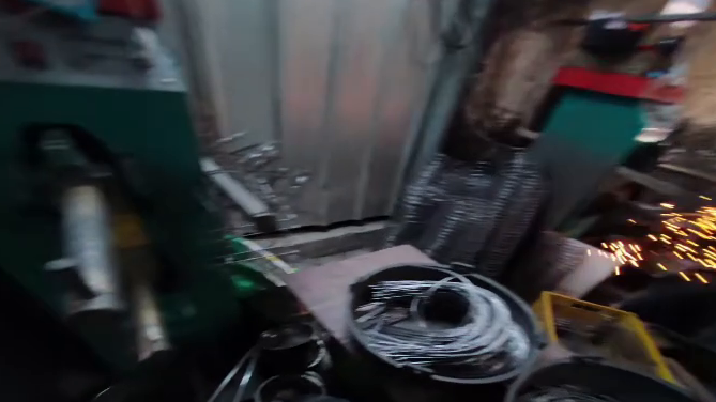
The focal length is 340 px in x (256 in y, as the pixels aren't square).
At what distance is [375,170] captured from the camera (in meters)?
1.64

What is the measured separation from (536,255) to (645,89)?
0.84 m

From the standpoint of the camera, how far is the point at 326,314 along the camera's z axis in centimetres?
66.7

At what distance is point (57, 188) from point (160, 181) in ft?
0.51

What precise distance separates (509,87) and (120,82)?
1897 mm

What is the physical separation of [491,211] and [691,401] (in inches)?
36.75

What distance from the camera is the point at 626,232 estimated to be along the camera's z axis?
1680mm

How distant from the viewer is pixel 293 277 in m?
0.85

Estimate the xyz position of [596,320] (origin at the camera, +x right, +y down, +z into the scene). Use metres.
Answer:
(1.078, 0.692, 1.370)

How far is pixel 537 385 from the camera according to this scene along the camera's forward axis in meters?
0.52

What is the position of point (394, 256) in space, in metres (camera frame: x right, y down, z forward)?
(0.103, 0.202, 0.928)

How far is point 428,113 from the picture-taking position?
1.62m

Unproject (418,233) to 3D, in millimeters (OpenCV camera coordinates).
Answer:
(241, 171, 1347)

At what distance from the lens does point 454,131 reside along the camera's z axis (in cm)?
174.2

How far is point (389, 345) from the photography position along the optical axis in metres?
0.55

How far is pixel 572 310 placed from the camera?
1.46 m

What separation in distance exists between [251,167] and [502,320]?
2.159 ft

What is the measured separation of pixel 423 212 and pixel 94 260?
3.701 feet
